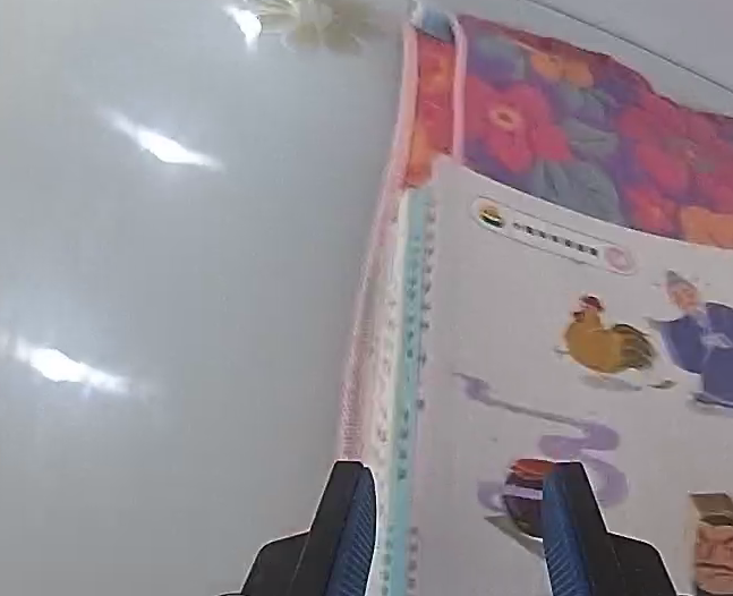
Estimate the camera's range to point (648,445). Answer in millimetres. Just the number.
157

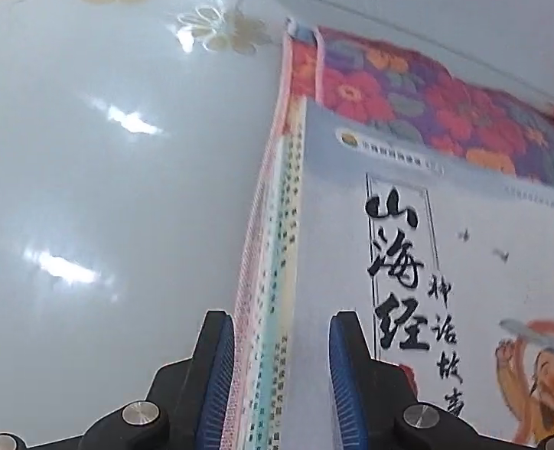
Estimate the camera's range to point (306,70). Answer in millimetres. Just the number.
331

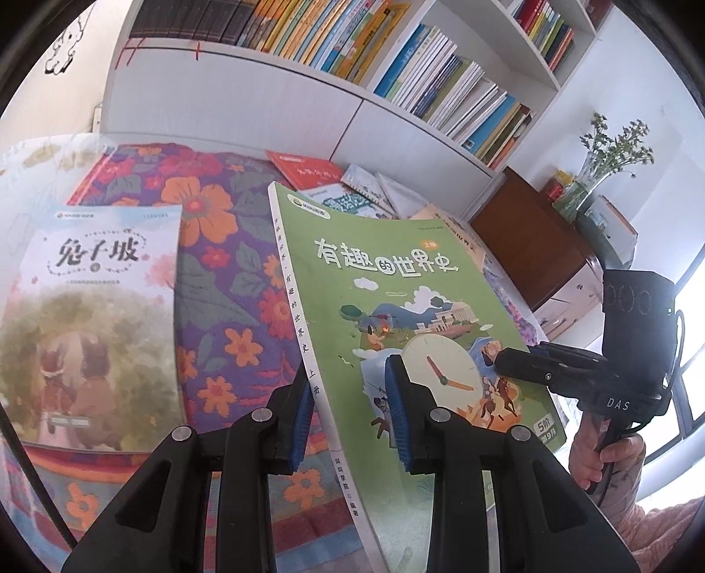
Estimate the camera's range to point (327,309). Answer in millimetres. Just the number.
128

